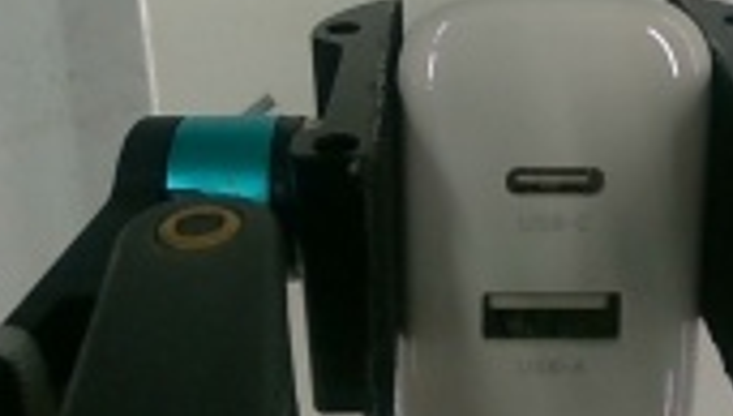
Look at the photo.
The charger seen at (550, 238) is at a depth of 0.09 meters.
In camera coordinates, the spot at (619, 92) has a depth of 0.09 meters.
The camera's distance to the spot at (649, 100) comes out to 0.09 meters.
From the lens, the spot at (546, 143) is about 0.09 meters away.
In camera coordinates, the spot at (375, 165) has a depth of 0.08 meters.
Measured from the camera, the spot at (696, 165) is 0.09 meters away.
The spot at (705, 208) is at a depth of 0.09 meters.
